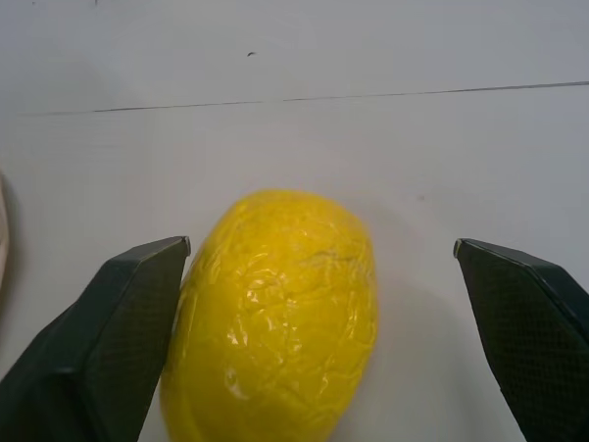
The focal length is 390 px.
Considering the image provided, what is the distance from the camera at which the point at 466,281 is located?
3.72 inches

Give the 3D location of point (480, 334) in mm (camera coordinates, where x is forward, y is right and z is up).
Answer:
(89, 43, -26)

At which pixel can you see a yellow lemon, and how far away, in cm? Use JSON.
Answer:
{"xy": [275, 319], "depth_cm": 7.4}

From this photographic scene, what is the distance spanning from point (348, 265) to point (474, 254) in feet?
0.097

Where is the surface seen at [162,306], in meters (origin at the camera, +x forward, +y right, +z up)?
(0.077, -0.026, -0.017)

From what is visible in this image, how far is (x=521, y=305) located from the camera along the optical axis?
71 mm

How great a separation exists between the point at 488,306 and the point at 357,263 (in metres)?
0.029

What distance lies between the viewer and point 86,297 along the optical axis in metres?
0.063

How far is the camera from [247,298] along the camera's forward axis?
76mm

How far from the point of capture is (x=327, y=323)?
0.077m

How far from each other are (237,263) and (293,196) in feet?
0.076

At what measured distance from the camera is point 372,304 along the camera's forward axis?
9.1cm

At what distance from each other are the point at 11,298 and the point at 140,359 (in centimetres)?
9.4

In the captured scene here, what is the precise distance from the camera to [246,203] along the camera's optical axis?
9.7cm

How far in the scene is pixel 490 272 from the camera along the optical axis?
8.1 centimetres
